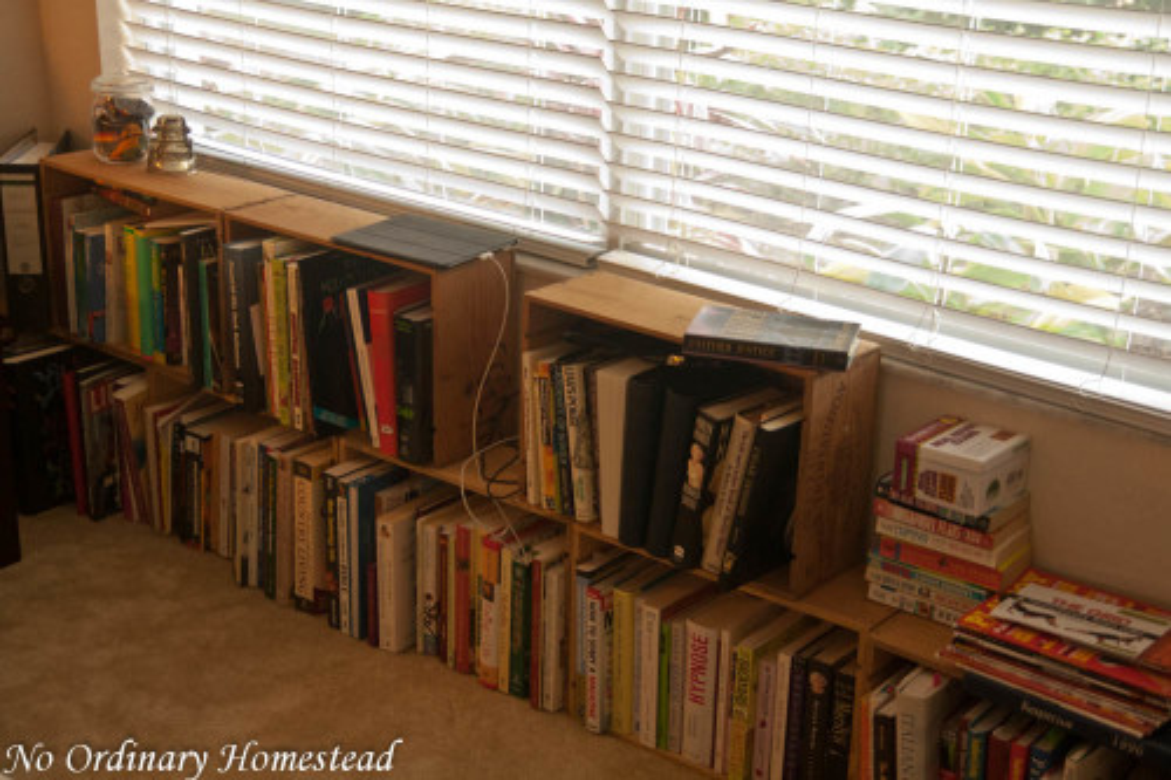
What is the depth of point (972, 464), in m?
2.378
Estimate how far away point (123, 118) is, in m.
3.504
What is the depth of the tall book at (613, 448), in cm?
262.7
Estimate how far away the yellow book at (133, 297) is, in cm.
343.9
